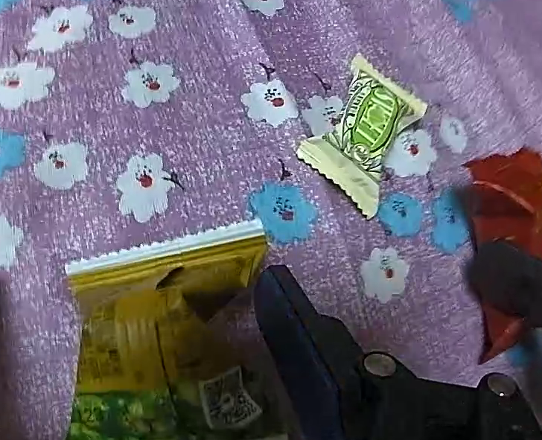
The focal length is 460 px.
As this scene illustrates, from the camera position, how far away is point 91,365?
10.8 centimetres

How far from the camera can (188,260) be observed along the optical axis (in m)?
0.112

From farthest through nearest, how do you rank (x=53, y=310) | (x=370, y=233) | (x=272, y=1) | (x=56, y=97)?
(x=272, y=1) > (x=370, y=233) > (x=56, y=97) > (x=53, y=310)

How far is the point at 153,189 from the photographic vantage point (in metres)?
0.135

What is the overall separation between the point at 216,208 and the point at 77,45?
77mm

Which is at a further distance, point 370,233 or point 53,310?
point 370,233

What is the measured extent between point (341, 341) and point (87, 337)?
64 millimetres

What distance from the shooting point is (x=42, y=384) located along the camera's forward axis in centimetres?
10.4

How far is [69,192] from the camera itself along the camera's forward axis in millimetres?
125

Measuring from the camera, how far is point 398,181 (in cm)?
17.0

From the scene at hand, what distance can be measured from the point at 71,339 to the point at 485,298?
0.139 meters

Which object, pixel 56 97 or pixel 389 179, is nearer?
pixel 56 97

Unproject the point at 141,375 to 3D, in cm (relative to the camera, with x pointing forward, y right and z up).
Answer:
(10.9, -3.0, -4.0)

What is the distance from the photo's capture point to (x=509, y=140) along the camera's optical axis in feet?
0.654

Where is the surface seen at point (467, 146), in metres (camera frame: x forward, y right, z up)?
(0.192, 0.090, 0.028)

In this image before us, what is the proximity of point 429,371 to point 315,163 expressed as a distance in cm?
8.2

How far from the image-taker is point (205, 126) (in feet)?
0.492

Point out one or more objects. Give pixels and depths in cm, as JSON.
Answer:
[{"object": "purple flowered worktop", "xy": [112, 79], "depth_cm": 14.4}]
